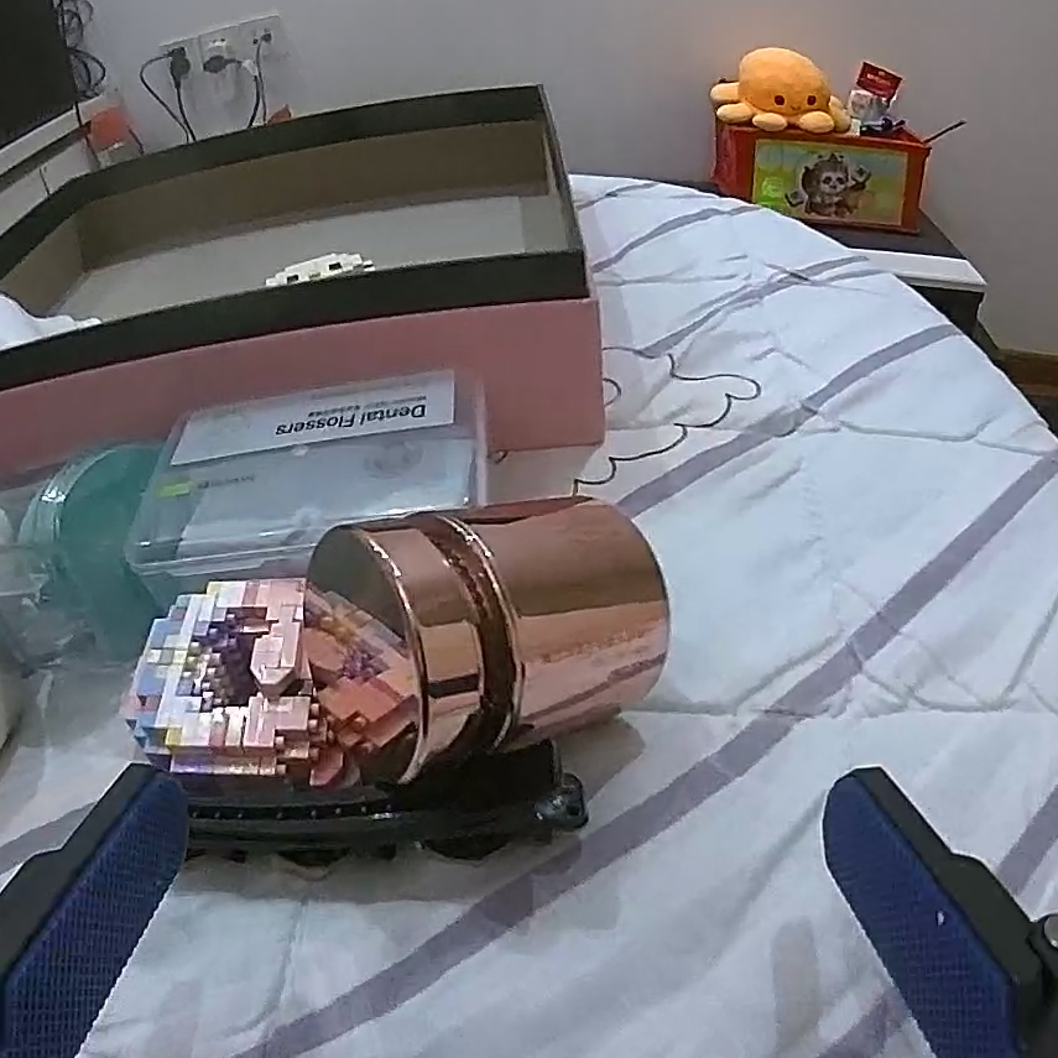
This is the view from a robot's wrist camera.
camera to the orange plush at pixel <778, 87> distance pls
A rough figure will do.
About 36 inches.
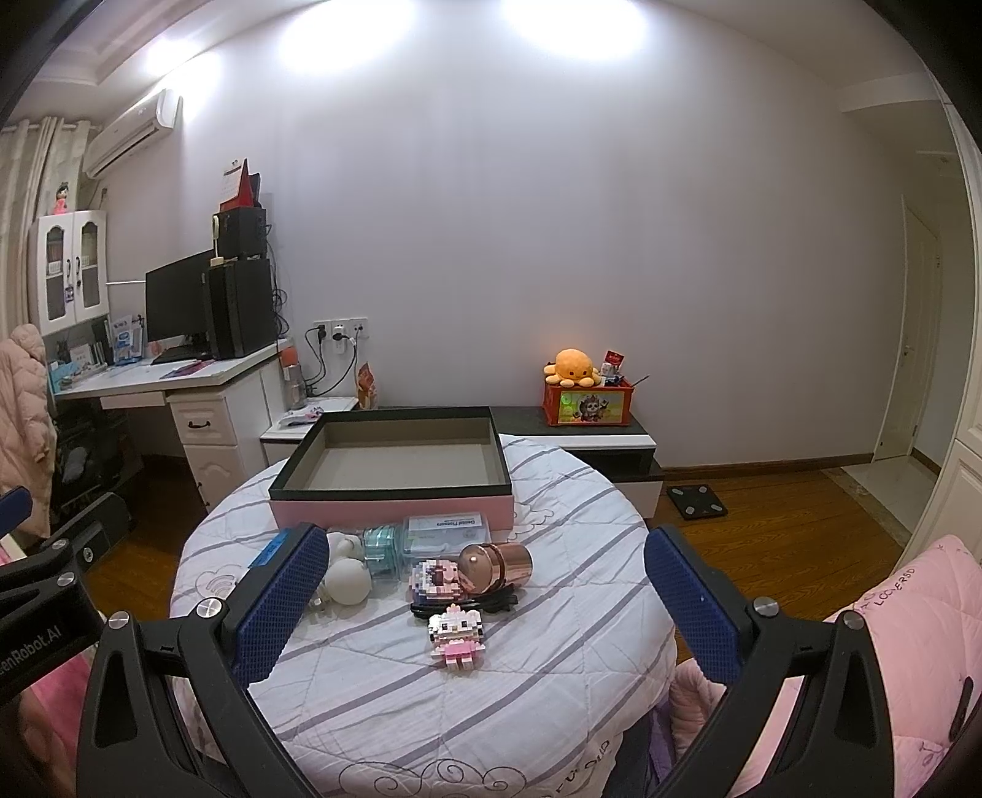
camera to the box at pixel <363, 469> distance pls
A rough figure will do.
About 21 inches.
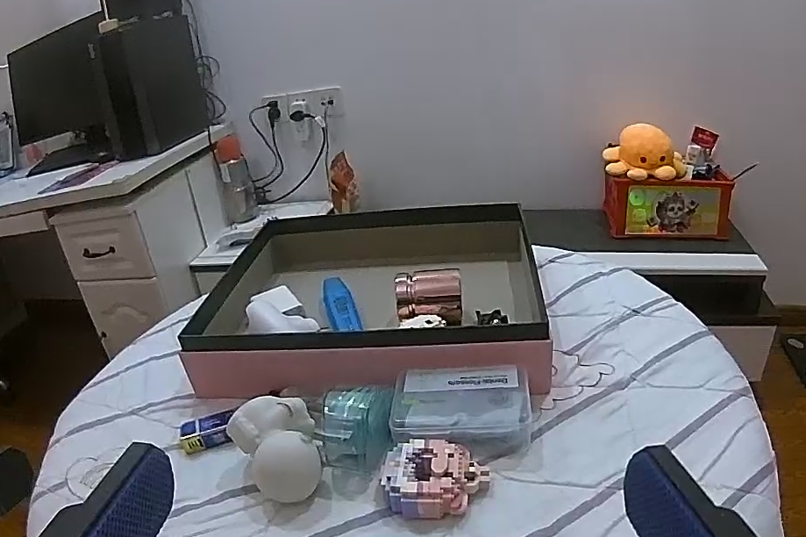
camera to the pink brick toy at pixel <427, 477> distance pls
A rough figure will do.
About 12 inches.
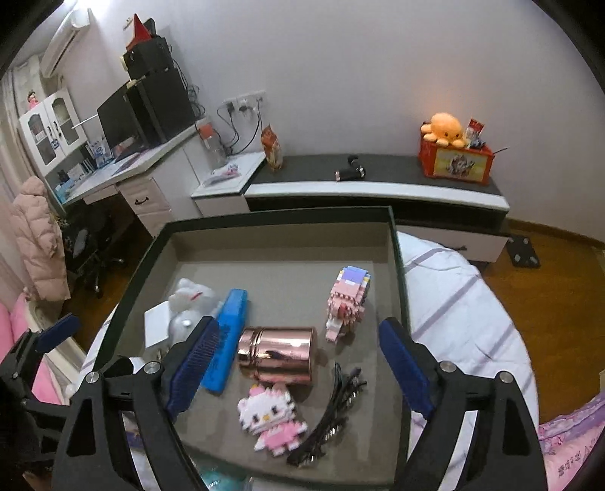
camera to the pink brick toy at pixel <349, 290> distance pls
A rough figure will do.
About 7 inches.
